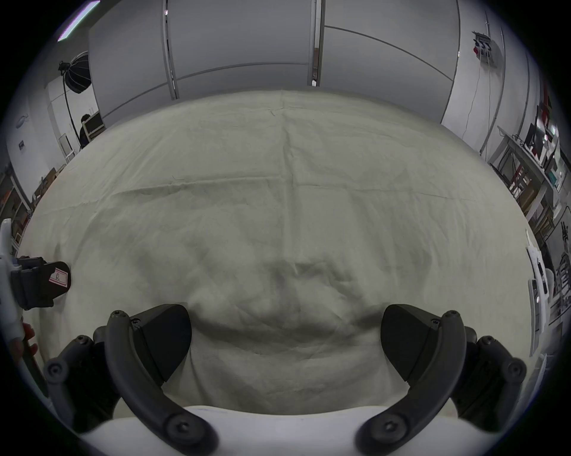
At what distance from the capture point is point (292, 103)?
34.6 centimetres

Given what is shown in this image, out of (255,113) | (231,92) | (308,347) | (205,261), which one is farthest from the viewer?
(231,92)

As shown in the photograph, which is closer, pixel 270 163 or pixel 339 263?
pixel 339 263

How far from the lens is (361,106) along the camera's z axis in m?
0.383

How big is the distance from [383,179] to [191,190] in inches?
11.46

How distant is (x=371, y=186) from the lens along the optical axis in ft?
0.739

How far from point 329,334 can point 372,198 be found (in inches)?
7.21

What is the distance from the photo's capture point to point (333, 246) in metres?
0.187

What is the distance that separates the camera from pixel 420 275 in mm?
168

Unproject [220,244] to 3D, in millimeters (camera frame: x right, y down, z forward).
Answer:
(-74, 18, 184)

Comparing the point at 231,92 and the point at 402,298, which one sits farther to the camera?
the point at 231,92

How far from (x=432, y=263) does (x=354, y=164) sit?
0.190 metres

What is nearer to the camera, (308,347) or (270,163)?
(308,347)

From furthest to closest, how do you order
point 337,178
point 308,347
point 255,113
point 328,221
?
point 255,113 > point 337,178 > point 328,221 > point 308,347

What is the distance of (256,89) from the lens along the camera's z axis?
44.6 centimetres

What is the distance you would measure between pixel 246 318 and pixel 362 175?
247mm

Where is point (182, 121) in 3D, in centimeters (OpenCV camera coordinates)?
(-23.9, -24.9, 29.6)

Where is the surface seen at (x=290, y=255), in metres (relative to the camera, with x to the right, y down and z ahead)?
(0.006, 0.029, 0.183)

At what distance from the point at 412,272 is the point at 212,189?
284 millimetres

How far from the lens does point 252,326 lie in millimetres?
152

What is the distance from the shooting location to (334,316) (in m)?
0.156

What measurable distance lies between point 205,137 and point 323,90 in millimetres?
507

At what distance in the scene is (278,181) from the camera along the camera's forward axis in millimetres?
222
